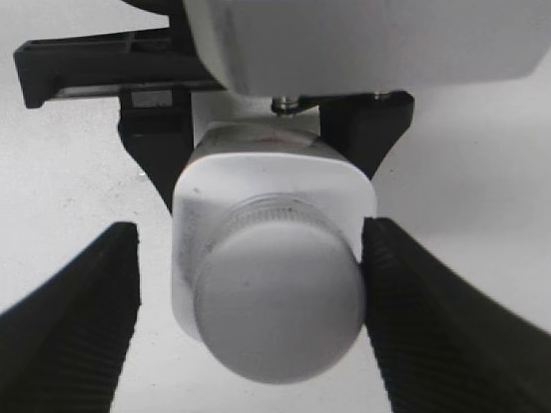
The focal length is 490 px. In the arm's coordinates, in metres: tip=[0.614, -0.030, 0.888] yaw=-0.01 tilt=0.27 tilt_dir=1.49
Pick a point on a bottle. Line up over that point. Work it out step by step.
Bottle: pixel (274, 184)
Spot straight below the gripper: (251, 257)
Offset right in the image ~ 0.007 m
Offset up in the image ~ 0.017 m
Image right, in the arm's axes = (cos(yaw), sin(yaw)) = (cos(-0.01), sin(-0.01)) = (1.000, -0.010)
Image up, in the arm's axes = (-sin(yaw), cos(yaw)) = (0.010, 1.000)
Move = offset right * image right + offset up * image up = 0.007 * (1.000, -0.010) + 0.017 * (0.010, 1.000) = (0.007, 0.017) m
New position = tip + move = (0.614, -0.030) + (0.007, 0.017) = (0.621, -0.013) m
Length of the move = sqrt(0.007**2 + 0.017**2) = 0.018 m
Lined up already (within 0.02 m)? 0.018 < 0.02, so yes
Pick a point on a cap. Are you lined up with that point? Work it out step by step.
Cap: pixel (277, 307)
Spot straight below the gripper: (251, 257)
Offset right in the image ~ 0.005 m
Offset up in the image ~ -0.005 m
Image right, in the arm's axes = (cos(yaw), sin(yaw)) = (cos(-0.01), sin(-0.01)) = (1.000, -0.010)
Image up, in the arm's axes = (-sin(yaw), cos(yaw)) = (0.010, 1.000)
Move = offset right * image right + offset up * image up = 0.005 * (1.000, -0.010) + (-0.005) * (0.010, 1.000) = (0.005, -0.005) m
New position = tip + move = (0.614, -0.030) + (0.005, -0.005) = (0.619, -0.035) m
Length of the move = sqrt(0.005**2 + (-0.005)**2) = 0.007 m
Lined up (within 0.02 m)? 0.007 < 0.02, so yes
